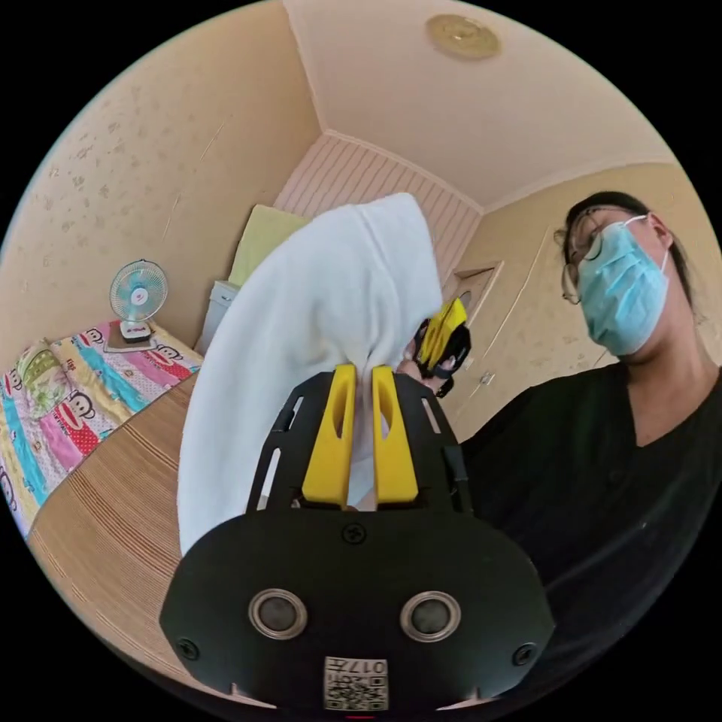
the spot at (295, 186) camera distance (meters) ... 1.773
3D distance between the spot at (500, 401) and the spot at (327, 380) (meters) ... 1.207
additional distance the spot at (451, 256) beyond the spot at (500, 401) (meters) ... 1.131
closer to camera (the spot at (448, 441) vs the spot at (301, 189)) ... spot at (448, 441)
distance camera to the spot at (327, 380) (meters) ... 0.107
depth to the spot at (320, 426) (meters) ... 0.084
